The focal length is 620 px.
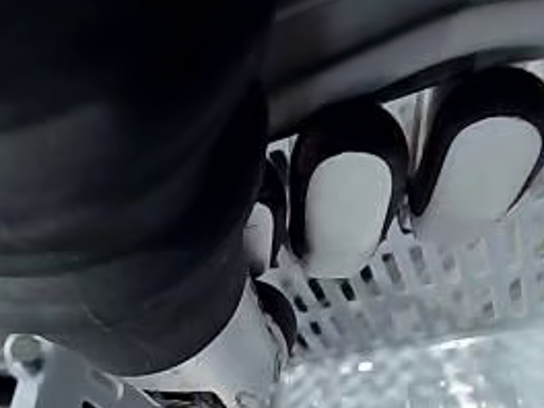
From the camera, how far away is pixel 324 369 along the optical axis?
0.39 meters

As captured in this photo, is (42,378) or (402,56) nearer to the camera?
(402,56)

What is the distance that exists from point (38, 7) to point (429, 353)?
1.198ft

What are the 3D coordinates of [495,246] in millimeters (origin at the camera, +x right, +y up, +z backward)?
(115, -23, -336)

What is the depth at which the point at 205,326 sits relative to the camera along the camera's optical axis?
84 mm

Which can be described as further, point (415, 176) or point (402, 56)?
point (415, 176)

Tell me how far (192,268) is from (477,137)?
4.7 cm

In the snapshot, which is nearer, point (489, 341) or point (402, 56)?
point (402, 56)

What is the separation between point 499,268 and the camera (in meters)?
0.35

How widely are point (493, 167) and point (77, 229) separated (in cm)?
6.4

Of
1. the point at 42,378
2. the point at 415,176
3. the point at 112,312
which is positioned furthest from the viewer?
the point at 42,378

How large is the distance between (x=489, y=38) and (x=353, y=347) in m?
0.33

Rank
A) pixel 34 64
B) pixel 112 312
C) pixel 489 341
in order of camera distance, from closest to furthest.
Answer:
pixel 34 64, pixel 112 312, pixel 489 341

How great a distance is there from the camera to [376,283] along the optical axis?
371mm

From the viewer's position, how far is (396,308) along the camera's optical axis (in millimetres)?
376

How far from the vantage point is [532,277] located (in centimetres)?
34.8

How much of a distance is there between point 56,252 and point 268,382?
53 millimetres

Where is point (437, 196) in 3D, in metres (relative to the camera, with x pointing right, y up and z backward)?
(0.026, 0.001, -0.104)

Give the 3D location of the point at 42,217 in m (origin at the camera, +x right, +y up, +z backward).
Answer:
(-0.023, -0.001, -0.062)

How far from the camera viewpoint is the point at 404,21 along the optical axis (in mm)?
76

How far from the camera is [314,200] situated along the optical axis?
10.0cm

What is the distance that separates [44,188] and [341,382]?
0.35 m

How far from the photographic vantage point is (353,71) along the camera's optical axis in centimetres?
8.4
